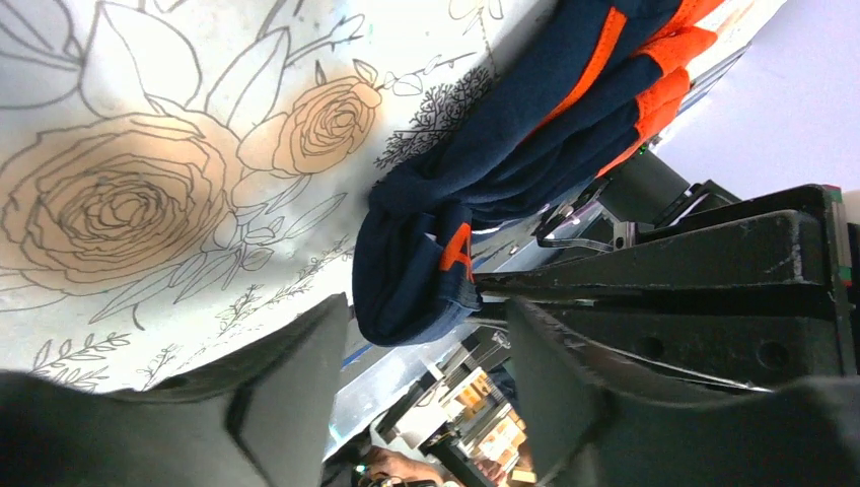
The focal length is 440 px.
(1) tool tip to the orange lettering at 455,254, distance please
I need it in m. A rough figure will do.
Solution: 0.03 m
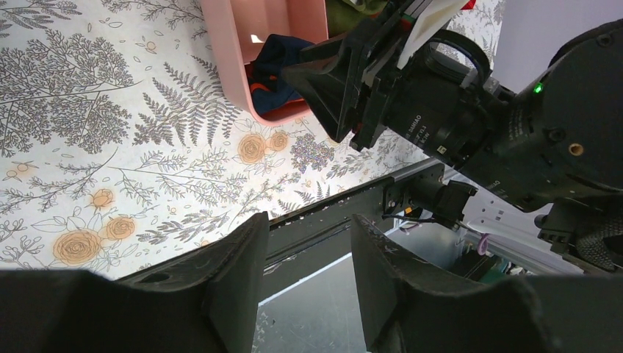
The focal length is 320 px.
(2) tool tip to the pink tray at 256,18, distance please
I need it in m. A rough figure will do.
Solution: 0.30 m
